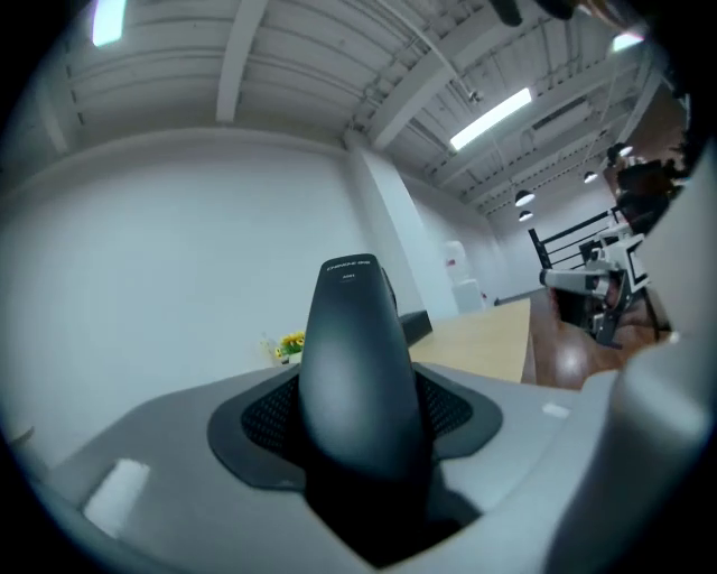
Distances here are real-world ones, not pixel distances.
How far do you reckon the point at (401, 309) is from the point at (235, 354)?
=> 127 centimeters.
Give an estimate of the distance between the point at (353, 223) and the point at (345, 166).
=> 77 centimeters.
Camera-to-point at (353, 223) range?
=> 149 centimeters.
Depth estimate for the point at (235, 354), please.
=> 79 centimeters.
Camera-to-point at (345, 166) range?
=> 163 centimeters.
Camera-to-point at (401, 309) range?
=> 145 centimeters.
